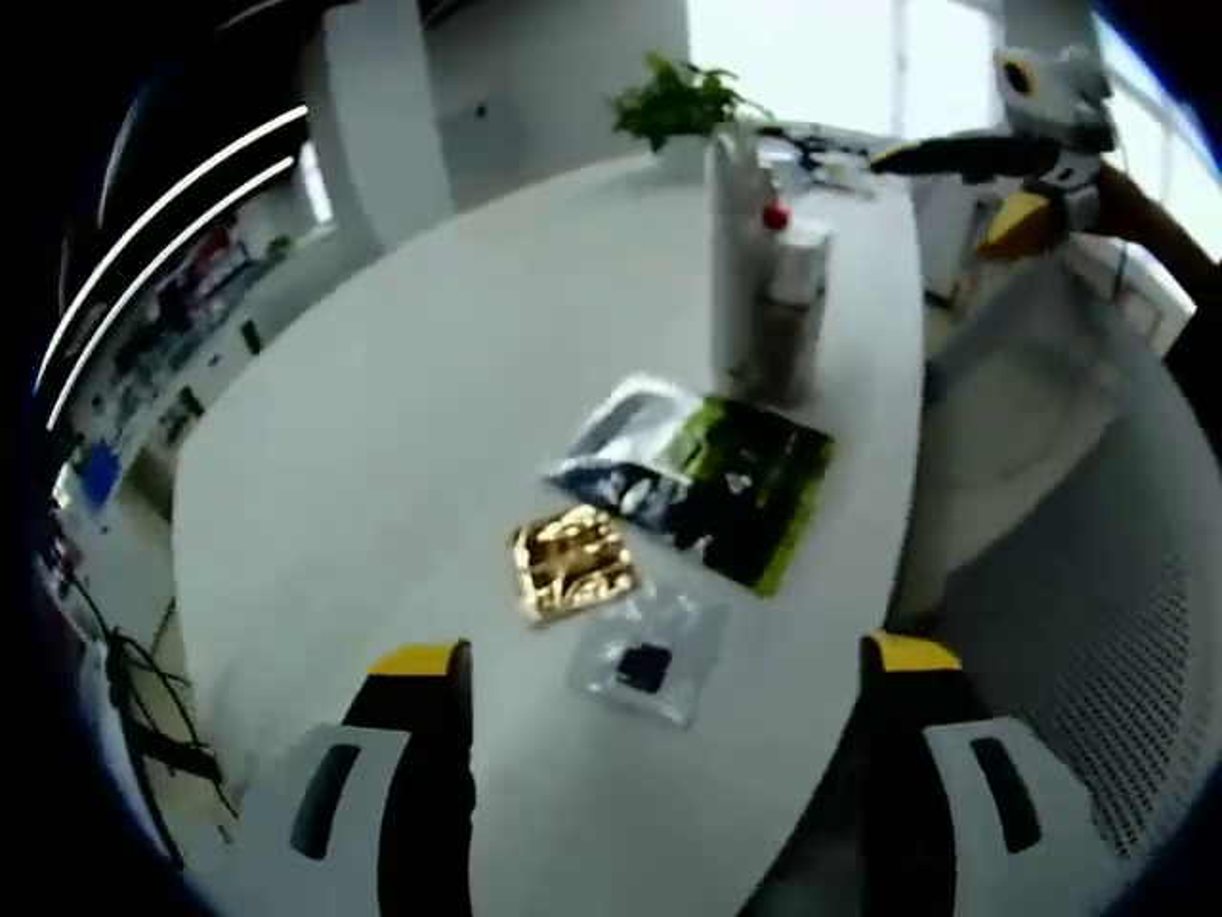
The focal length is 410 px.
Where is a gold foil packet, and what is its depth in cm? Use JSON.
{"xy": [569, 554], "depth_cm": 21.4}
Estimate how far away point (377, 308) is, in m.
0.517
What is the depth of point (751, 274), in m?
0.202
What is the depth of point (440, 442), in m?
0.286
